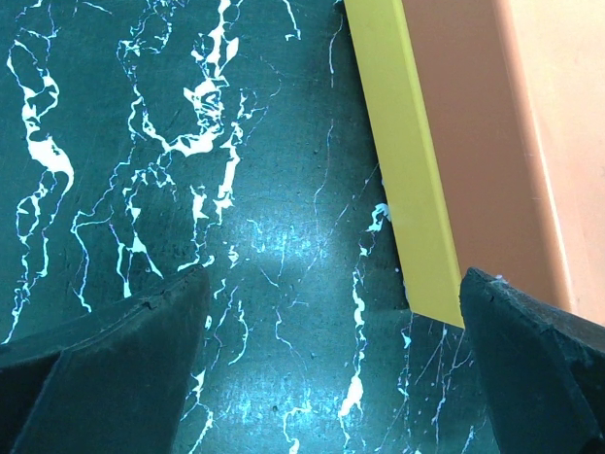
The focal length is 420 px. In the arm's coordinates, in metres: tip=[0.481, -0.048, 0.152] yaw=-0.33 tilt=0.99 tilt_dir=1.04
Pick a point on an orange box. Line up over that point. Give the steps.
Orange box: pixel (567, 133)
Where the gripper would land: (275, 267)
Offset right in the image: about 0.092 m
Offset up in the image: about 0.056 m
Image right, in the arm's axes = (cos(yaw), sin(yaw)) = (cos(-0.33), sin(-0.33)) = (0.946, -0.324)
Image up, in the arm's axes = (-sin(yaw), cos(yaw)) = (0.324, 0.946)
Move = offset right * image right + offset up * image up = 0.092 * (0.946, -0.324) + 0.056 * (0.324, 0.946) = (0.105, 0.023) m
Goal = tip + move = (0.481, -0.048) + (0.105, 0.023) = (0.586, -0.025) m
Distance to move = sqrt(0.105^2 + 0.023^2) = 0.107 m
Lined up already (within 0.02 m)? 0.107 >= 0.02, so no
